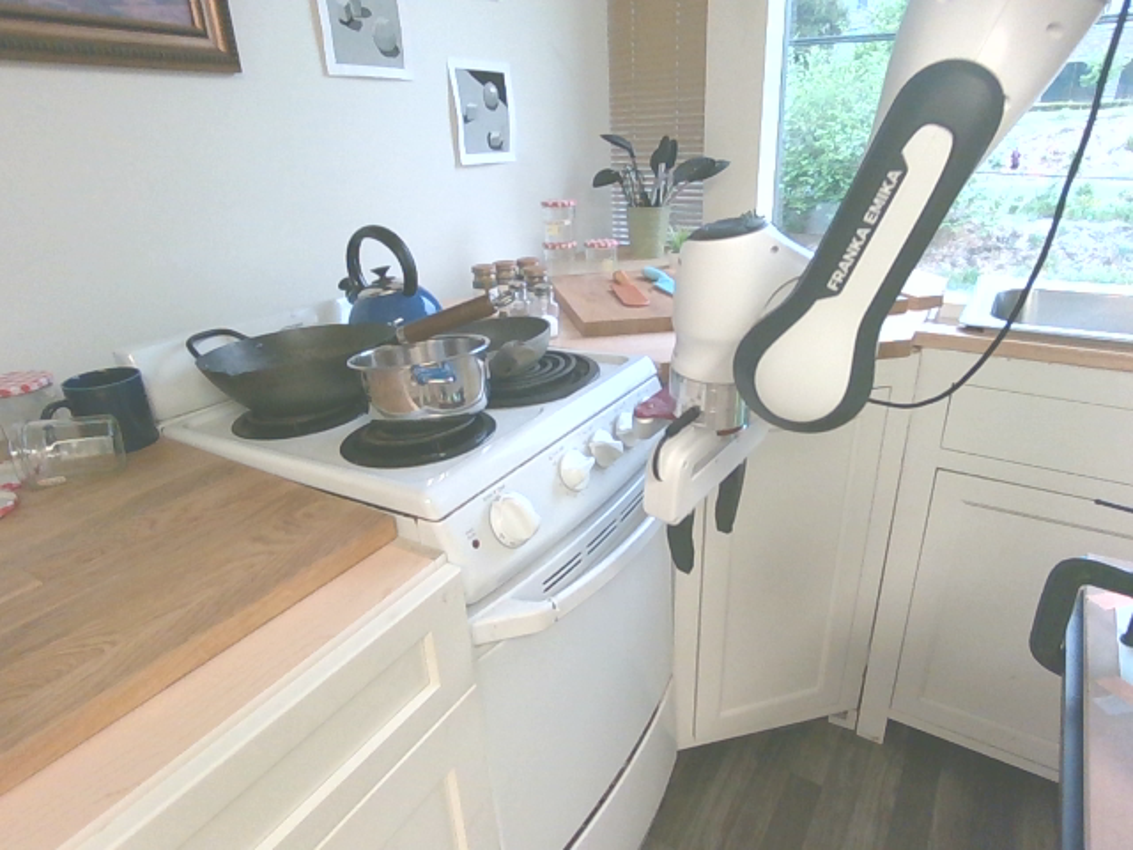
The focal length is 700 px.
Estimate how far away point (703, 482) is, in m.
0.663
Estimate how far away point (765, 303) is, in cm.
58.8
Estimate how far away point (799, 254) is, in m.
0.571
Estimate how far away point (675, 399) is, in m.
0.656
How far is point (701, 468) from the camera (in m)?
0.651
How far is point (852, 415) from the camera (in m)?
0.504
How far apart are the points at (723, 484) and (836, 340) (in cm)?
31.0
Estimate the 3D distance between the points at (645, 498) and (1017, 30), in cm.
42.7
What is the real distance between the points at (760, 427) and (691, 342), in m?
0.177
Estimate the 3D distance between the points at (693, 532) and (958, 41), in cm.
45.2
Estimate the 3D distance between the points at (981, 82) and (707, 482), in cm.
38.2
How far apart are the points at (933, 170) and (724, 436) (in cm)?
29.5
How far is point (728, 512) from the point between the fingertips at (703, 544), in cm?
4.6
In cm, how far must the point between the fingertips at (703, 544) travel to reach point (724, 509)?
4.7
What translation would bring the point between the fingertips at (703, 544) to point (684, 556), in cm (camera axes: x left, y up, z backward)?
2.9, -0.5, 4.7
